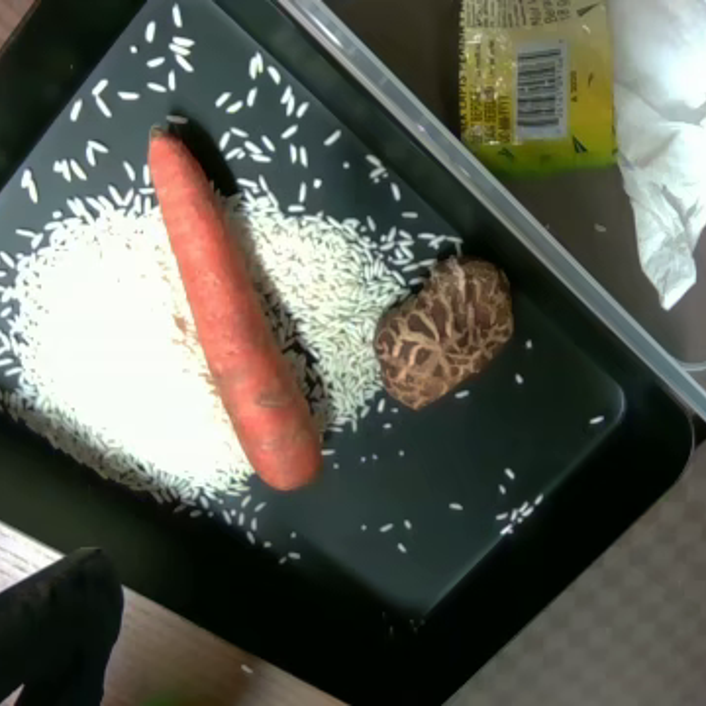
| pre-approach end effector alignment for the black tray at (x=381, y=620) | Left: 19 mm, down: 180 mm |
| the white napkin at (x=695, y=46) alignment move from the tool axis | Right: 94 mm, up: 72 mm |
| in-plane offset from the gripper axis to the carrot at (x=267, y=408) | Left: 55 mm, down: 47 mm |
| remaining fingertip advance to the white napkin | 172 mm |
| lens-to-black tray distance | 309 mm |
